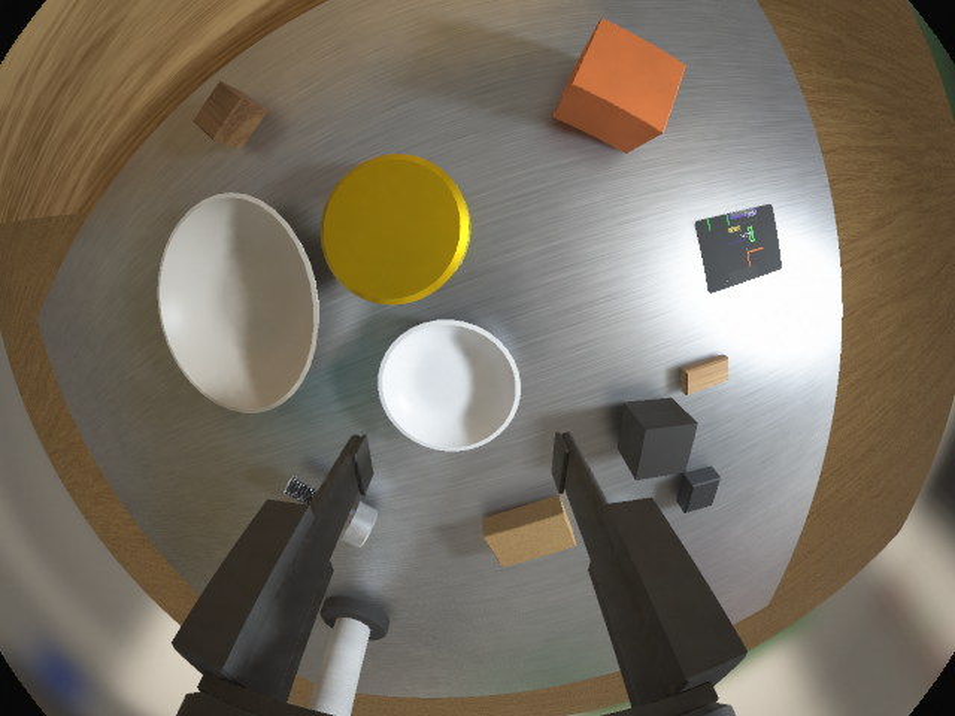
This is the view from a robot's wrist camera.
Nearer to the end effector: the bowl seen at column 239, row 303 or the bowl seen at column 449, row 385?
bowl seen at column 449, row 385

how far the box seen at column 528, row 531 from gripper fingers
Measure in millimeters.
142

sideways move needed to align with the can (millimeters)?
35 to the left

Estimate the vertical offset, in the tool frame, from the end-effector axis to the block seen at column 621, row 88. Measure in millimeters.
181 up

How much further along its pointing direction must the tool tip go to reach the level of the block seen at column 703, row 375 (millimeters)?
68

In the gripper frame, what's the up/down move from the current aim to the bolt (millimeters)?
106 down

